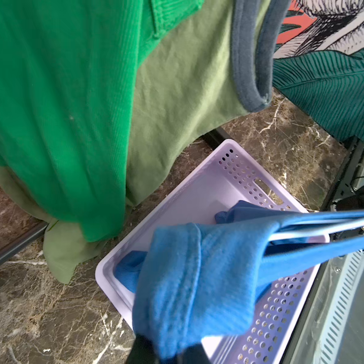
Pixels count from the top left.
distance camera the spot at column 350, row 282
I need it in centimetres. 48.7 centimetres
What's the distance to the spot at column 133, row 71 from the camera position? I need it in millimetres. 109 millimetres
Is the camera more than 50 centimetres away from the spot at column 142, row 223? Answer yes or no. no
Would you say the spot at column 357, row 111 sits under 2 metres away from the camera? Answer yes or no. yes
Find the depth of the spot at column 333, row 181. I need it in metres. 0.602 metres
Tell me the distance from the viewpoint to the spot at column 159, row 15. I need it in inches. 4.1 inches
